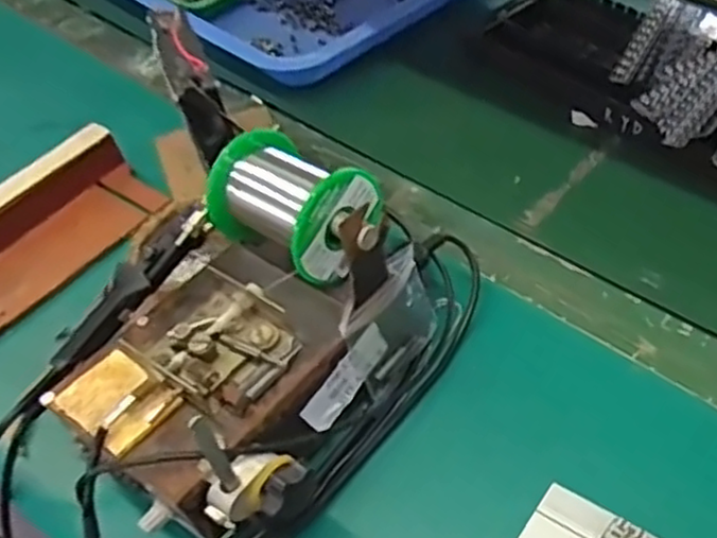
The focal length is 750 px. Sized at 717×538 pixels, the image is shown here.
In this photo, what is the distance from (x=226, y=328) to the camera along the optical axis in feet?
1.474

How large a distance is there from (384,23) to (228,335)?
43.3cm

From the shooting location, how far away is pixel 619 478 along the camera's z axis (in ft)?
1.470

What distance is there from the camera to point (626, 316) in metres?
0.497

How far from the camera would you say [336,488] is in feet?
1.496

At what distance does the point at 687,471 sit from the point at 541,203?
25.0cm

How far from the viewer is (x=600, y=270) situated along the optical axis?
0.540 m

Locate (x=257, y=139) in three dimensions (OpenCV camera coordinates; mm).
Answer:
(-55, -75, 474)

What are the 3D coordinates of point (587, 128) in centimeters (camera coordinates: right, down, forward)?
(20.6, -12.6, 65.4)

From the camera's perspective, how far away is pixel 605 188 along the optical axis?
0.588 metres

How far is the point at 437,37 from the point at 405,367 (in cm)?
39.3

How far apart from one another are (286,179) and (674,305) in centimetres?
27.7

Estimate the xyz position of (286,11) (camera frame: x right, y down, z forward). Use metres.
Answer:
(-0.066, -0.269, 0.842)

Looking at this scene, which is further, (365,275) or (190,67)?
(190,67)

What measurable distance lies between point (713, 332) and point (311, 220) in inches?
11.15

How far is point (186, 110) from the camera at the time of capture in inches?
21.45

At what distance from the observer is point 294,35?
0.814 m

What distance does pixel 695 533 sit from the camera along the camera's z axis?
1.363 ft

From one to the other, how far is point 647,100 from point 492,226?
0.586ft
